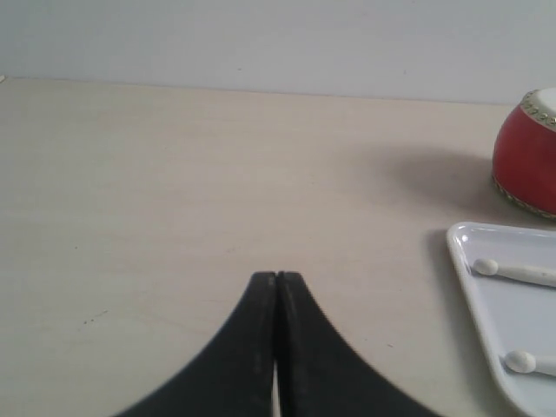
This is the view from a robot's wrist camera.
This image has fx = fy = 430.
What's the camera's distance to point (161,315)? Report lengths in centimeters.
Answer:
about 31.9 centimeters
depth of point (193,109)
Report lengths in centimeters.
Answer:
about 60.7 centimeters
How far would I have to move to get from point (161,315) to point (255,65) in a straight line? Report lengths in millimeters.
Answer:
about 435 millimeters
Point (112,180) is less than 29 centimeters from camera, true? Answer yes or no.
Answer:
no
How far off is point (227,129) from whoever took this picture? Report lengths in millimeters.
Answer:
about 563 millimeters
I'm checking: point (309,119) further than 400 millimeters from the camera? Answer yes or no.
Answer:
yes
